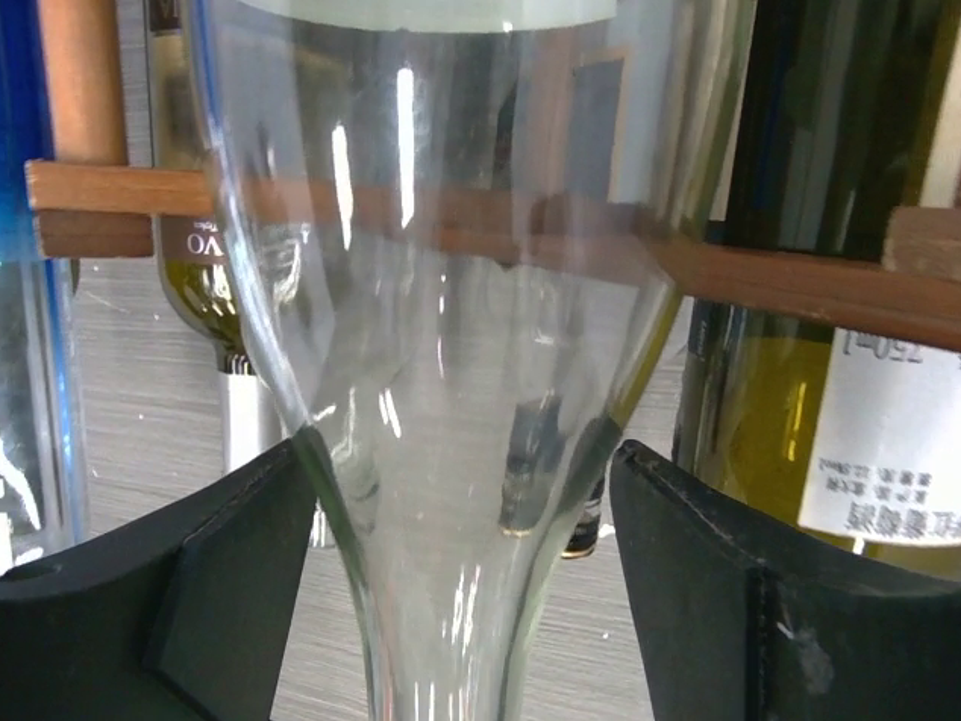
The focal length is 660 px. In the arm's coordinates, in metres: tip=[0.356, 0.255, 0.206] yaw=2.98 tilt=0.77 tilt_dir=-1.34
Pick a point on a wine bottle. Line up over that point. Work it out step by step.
Wine bottle: pixel (443, 379)
Spot straight below the gripper: (459, 450)
Error right in the image ≈ 0.005 m, ignoring height (the point only appears left of the landing spot because of the viewpoint)
Error up in the image ≈ 0.020 m
Image right, in the arm's axes = (cos(yaw), sin(yaw)) = (cos(2.98), sin(2.98)) = (-0.987, 0.161)
Image up, in the arm's axes = (-sin(yaw), cos(yaw)) = (-0.161, -0.987)
Move = error right × image right + error up × image up = 0.005 × (-0.987, 0.161) + 0.020 × (-0.161, -0.987) = (-0.008, -0.019) m
Target = tip + move = (0.356, 0.255) + (-0.008, -0.019) = (0.348, 0.236) m
Distance to move = √((-0.008)² + (-0.019)²) = 0.021 m
Lined up to begin with (within 0.02 m)? 0.021 ≥ 0.02, so no
